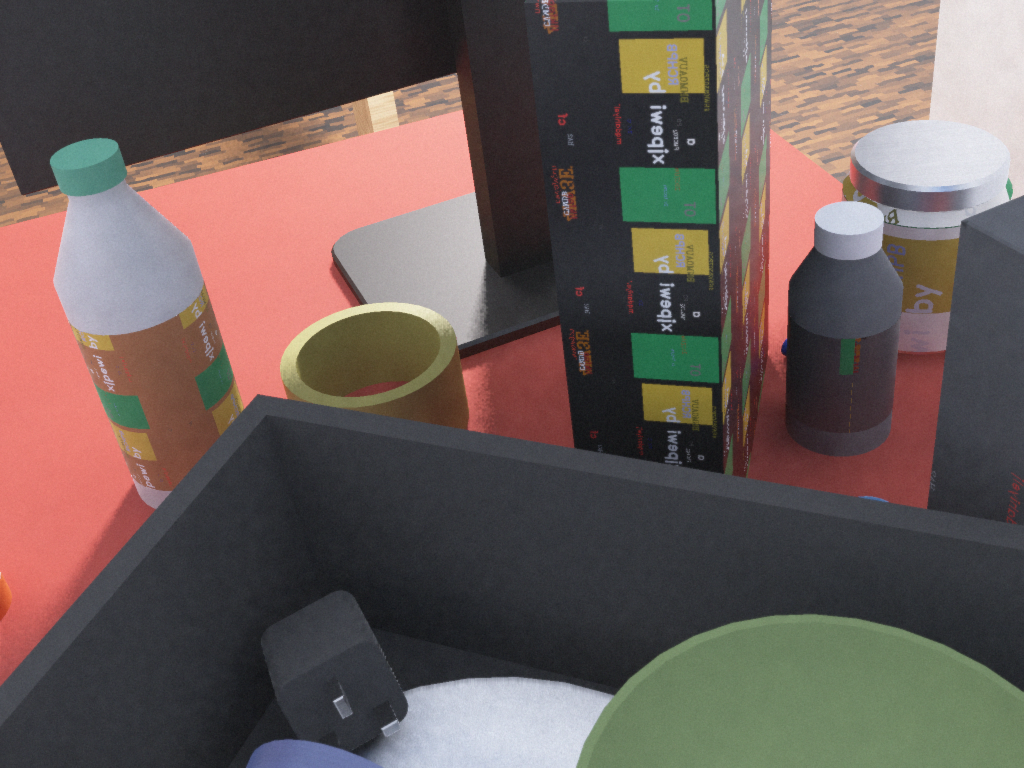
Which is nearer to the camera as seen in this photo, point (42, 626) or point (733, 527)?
point (733, 527)

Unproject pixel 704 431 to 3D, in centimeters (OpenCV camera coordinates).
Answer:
(7.5, 1.8, 47.2)

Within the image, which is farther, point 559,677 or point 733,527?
point 559,677

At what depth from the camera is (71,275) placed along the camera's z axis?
21.51 inches

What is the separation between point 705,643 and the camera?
14.35 inches

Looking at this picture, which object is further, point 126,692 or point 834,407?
point 834,407

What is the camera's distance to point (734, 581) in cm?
43.3

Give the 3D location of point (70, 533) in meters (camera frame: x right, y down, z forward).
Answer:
(-0.225, 0.076, 0.618)

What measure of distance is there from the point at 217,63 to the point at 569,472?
13.14 inches

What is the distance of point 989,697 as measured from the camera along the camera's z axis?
351 millimetres

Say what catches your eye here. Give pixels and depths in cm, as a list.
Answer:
- bottle (141, 320): 55.3 cm

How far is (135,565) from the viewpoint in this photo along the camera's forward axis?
1.368 ft

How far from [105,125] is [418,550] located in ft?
0.977

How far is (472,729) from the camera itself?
0.468m

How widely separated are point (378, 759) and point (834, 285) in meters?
0.284

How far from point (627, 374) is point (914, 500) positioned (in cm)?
18.5

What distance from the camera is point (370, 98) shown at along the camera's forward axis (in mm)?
2065

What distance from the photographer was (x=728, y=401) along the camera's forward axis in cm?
48.2
